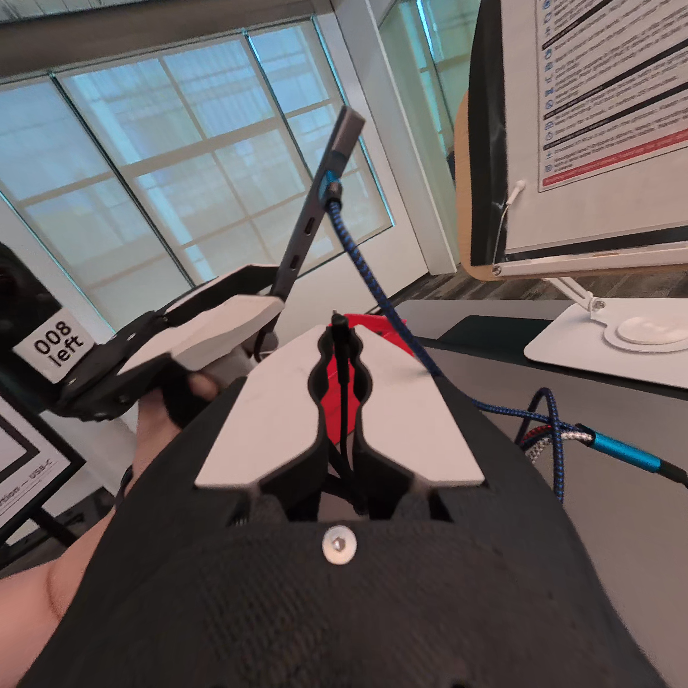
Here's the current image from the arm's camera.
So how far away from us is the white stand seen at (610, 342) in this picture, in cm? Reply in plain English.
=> The distance between the lens and the white stand seen at (610, 342) is 34.5 cm.
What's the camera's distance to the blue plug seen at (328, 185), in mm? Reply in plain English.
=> The distance from the camera to the blue plug seen at (328, 185) is 102 mm.
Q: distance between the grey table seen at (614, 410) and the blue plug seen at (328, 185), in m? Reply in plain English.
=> The actual distance between the grey table seen at (614, 410) and the blue plug seen at (328, 185) is close to 0.344 m.
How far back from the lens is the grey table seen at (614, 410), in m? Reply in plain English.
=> In this image, the depth of the grey table seen at (614, 410) is roughly 0.280 m.
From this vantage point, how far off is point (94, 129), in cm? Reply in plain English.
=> In camera coordinates, point (94, 129) has a depth of 219.5 cm.
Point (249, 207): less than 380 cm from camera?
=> Yes
